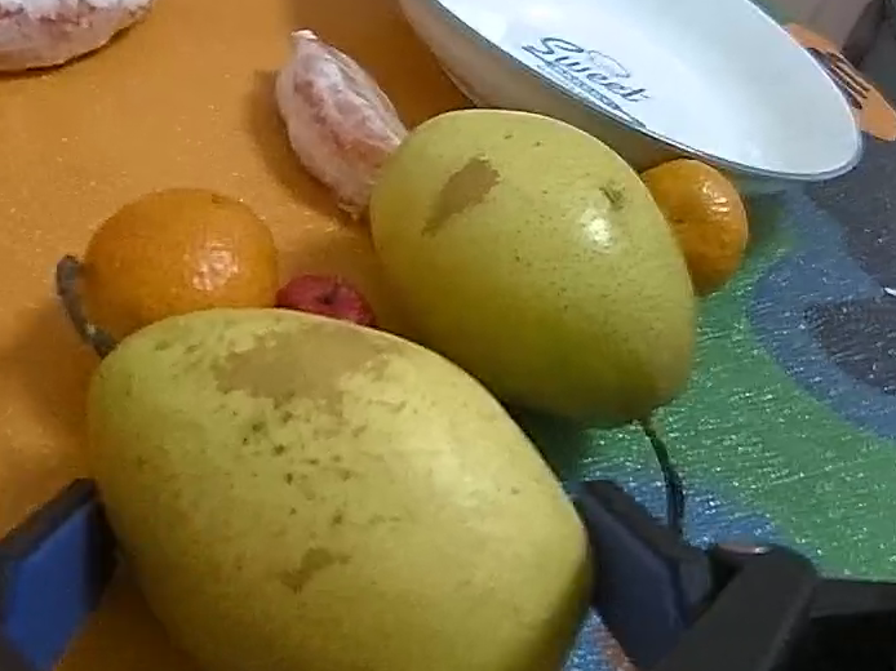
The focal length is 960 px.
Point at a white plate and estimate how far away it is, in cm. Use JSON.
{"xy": [546, 4], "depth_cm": 38.6}
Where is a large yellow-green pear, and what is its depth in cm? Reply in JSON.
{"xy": [331, 511], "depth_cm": 11.7}
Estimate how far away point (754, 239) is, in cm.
32.0
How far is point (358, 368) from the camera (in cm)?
12.7
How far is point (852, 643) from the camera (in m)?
0.084
